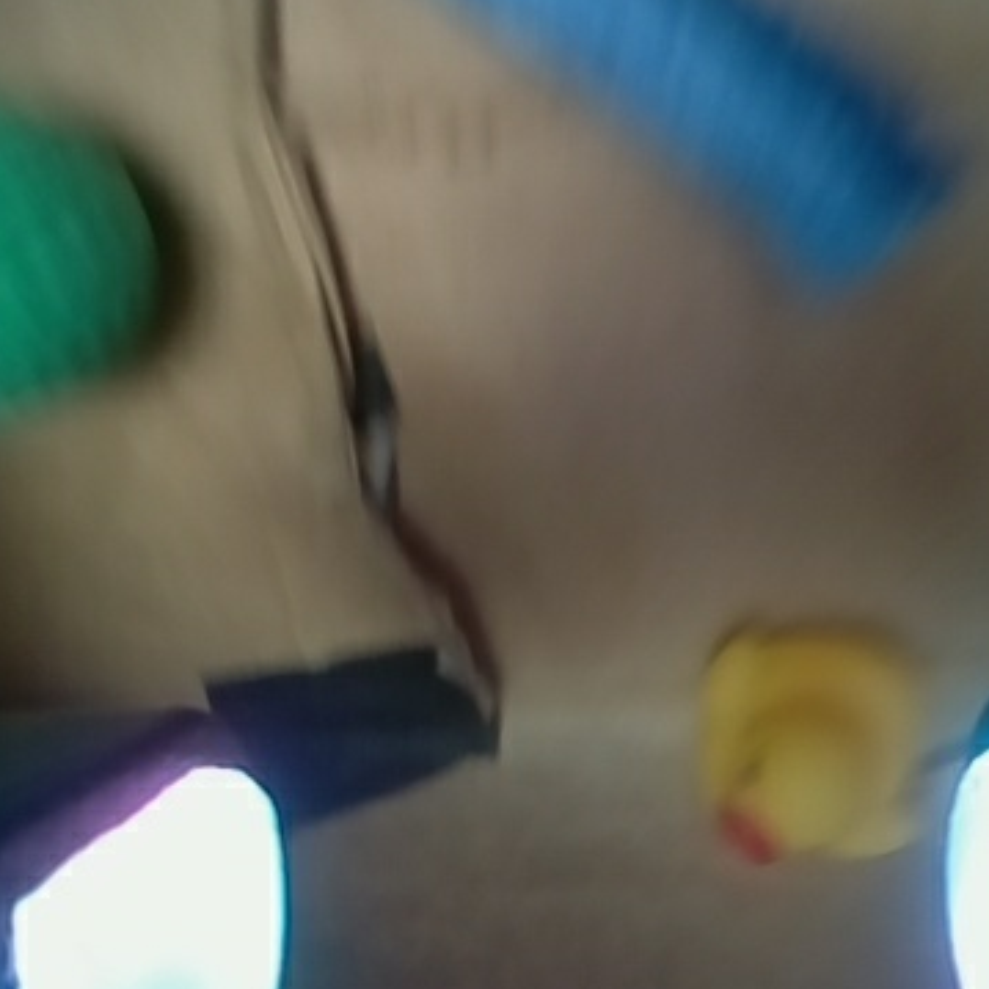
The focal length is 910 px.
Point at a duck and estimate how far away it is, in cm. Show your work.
Position in the image: (811, 742)
Opposite edges: (698, 742), (915, 742)
Span in the image = 915 - 698 = 217 px
Actual span: about 3.6 cm
Distance = focal length * actual span / span in the image = 910 * 3.6 / 217 = 15.1 cm
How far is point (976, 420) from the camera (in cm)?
12.9
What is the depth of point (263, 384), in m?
0.138
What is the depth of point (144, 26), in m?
0.123
